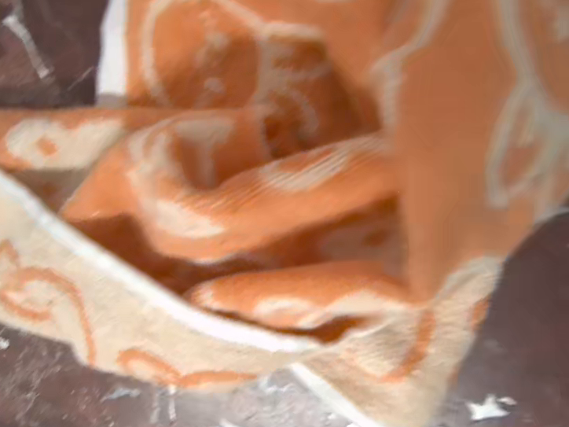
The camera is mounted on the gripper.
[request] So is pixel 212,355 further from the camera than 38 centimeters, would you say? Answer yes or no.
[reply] no
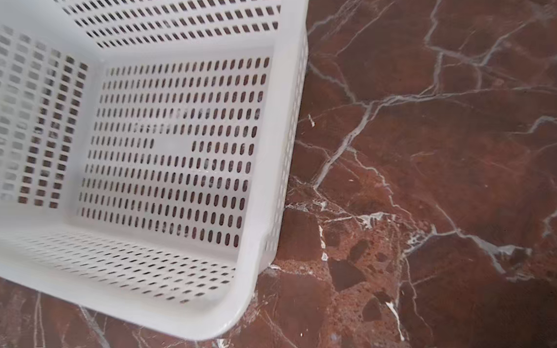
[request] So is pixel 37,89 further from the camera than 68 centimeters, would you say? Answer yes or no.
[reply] no
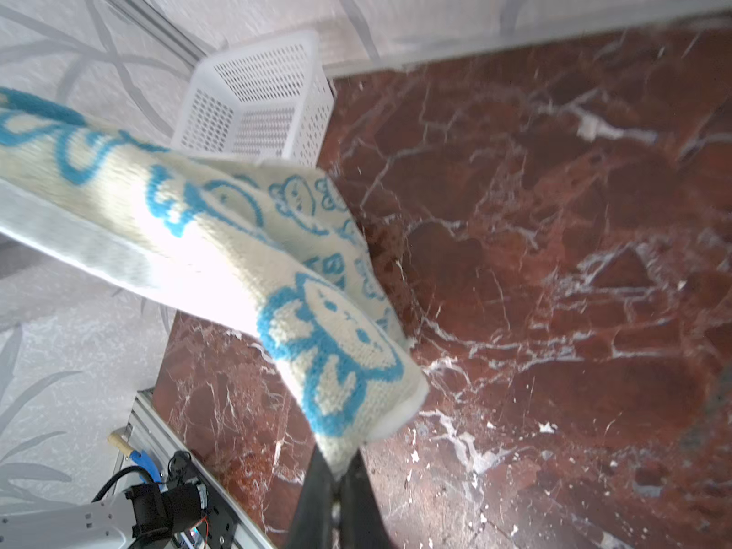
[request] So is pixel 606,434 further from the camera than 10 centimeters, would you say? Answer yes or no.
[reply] yes
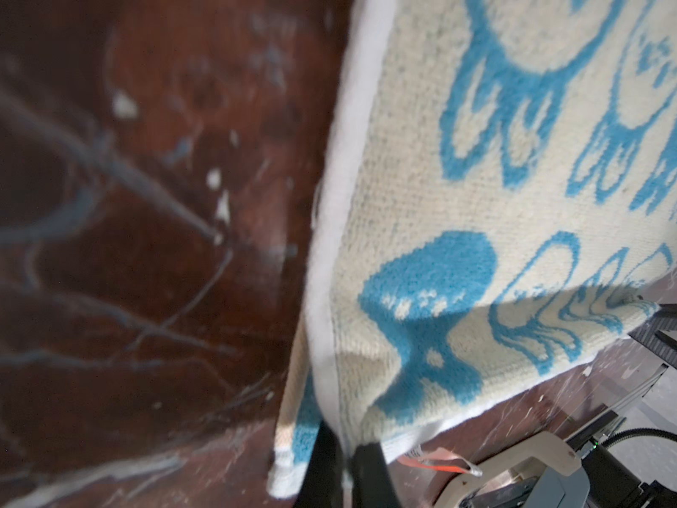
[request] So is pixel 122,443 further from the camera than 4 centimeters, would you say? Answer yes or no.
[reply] yes
